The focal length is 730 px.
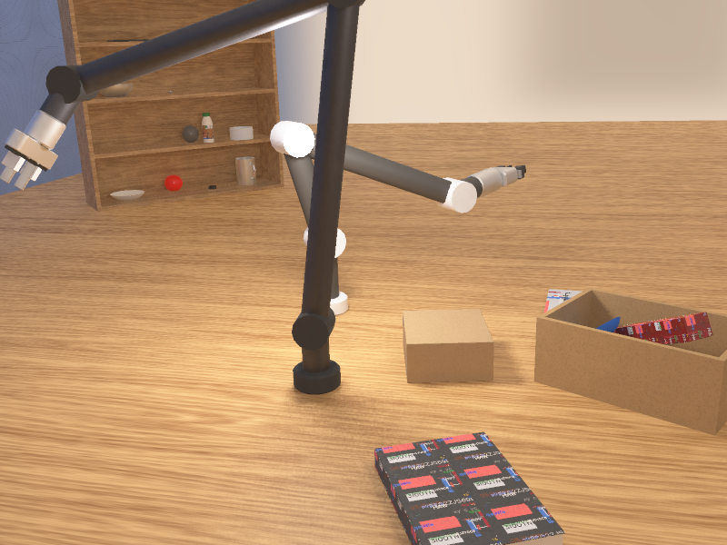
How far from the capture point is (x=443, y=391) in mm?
1250

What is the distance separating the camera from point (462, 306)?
1655 millimetres

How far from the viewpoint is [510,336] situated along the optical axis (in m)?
1.48

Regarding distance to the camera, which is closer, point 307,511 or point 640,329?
point 307,511

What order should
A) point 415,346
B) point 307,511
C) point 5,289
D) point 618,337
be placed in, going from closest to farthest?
point 307,511 < point 618,337 < point 415,346 < point 5,289

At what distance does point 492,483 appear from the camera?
929 millimetres

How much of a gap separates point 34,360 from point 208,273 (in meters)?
0.60

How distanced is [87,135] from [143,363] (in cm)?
161.8

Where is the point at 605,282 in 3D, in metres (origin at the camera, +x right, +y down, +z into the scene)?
(0.596, 0.023, 1.792)

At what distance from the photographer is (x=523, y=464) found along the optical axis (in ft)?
3.36

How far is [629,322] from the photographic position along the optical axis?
1.33 m

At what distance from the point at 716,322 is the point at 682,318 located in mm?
154

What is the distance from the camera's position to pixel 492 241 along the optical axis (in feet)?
7.23

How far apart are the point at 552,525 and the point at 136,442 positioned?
62.8 centimetres

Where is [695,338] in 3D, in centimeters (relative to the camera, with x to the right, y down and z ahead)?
(50.9, 10.1, 111.6)

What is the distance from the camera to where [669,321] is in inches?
45.09

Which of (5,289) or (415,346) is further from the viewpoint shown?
(5,289)
